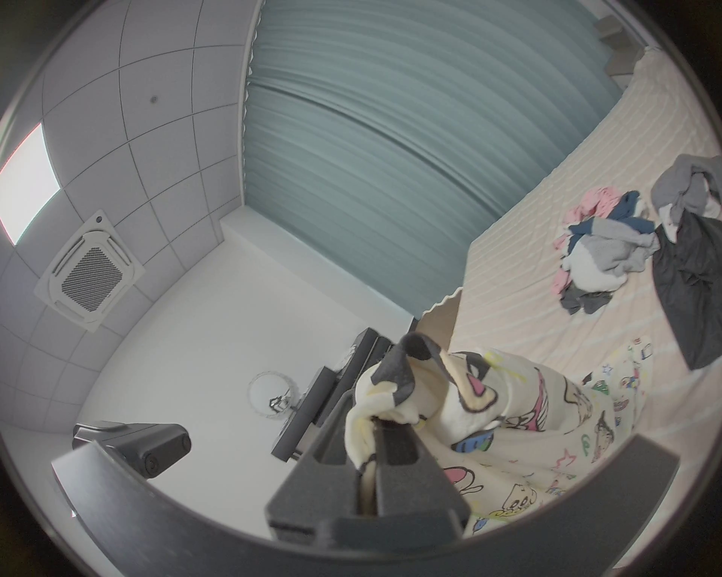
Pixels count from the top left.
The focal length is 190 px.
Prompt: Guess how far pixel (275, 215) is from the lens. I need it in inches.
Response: 92.3 inches.

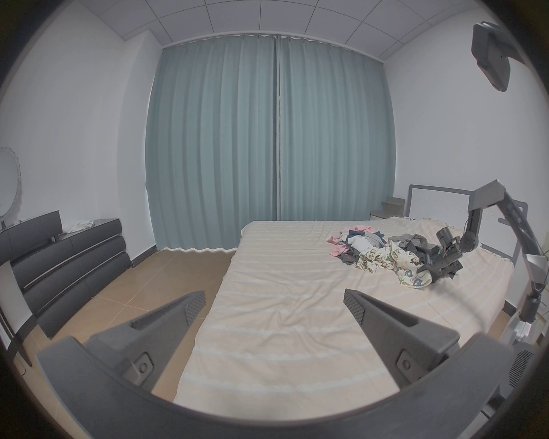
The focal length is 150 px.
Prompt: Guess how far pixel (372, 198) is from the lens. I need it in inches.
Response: 71.3 inches.

